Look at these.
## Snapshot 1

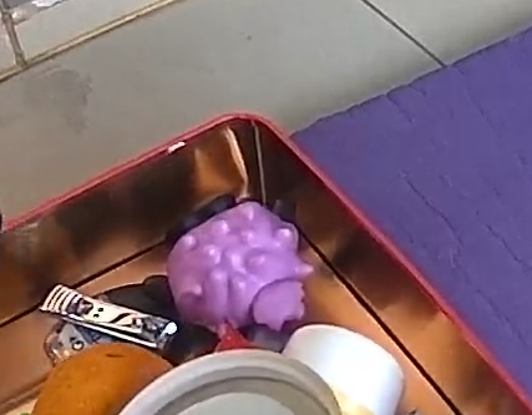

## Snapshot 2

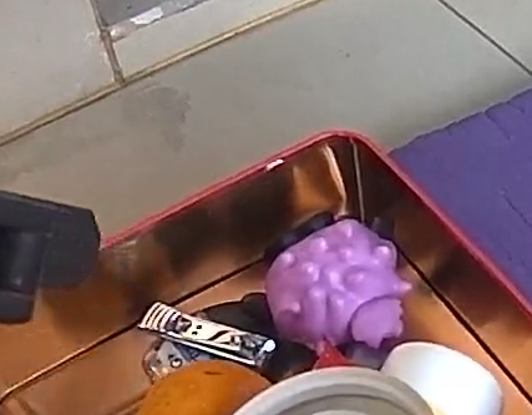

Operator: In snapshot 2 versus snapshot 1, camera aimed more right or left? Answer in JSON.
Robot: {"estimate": "left"}
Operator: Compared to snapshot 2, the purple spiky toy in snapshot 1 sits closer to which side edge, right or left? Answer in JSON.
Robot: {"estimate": "left"}
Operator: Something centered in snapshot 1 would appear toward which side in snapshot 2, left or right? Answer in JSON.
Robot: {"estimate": "right"}
